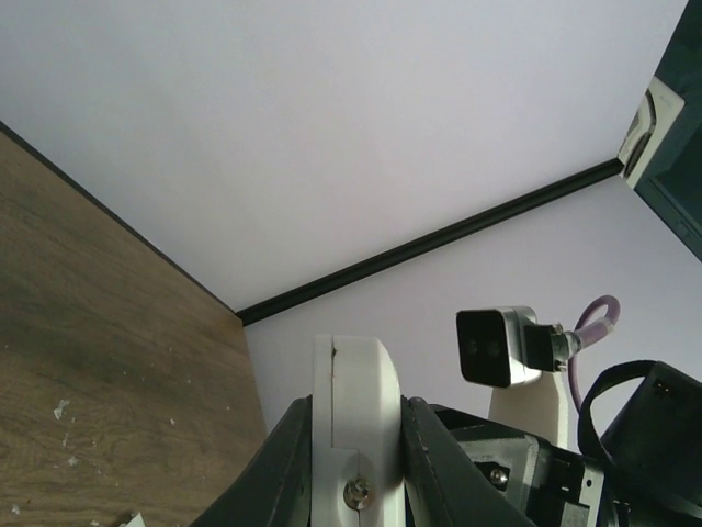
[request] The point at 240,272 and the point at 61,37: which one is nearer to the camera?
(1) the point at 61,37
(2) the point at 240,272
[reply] 1
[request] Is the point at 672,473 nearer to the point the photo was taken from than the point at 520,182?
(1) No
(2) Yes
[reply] 2
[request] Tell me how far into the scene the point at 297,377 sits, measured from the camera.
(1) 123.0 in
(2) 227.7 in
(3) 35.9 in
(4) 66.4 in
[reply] 3
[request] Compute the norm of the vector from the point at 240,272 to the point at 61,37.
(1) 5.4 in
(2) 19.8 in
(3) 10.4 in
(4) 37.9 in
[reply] 2
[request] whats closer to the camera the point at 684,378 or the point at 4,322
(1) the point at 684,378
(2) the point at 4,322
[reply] 1
